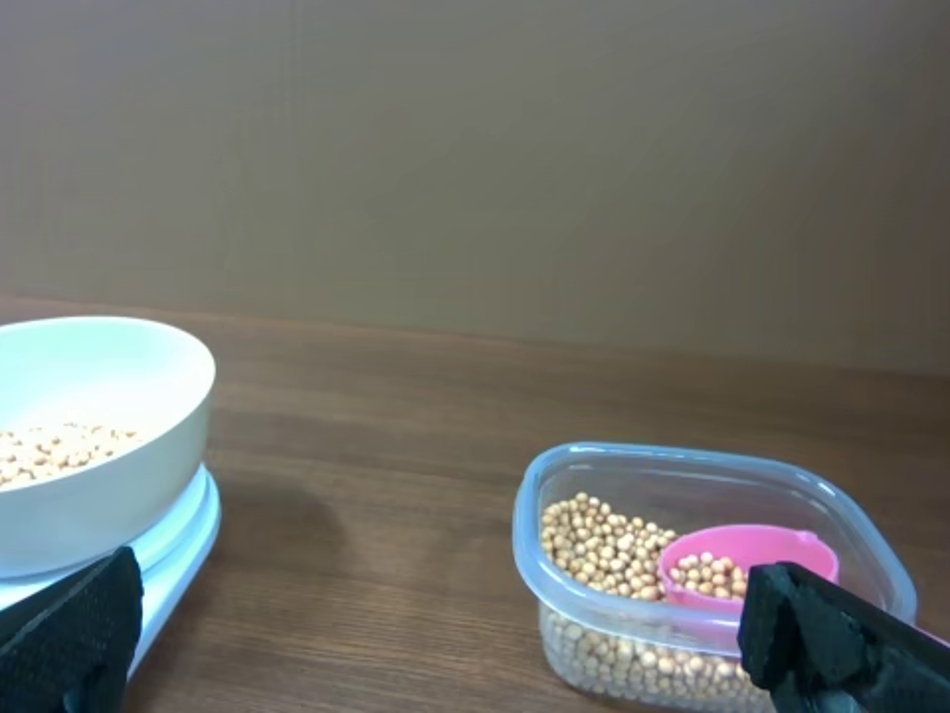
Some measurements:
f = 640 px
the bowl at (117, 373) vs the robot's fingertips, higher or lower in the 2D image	higher
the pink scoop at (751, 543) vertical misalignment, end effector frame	down by 14.1 cm
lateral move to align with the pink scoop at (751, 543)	right by 14.4 cm
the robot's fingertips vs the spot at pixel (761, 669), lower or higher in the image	higher
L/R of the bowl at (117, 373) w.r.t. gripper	left
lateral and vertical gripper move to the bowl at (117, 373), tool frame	left by 20.0 cm / down by 9.6 cm
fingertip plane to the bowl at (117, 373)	26.6 cm
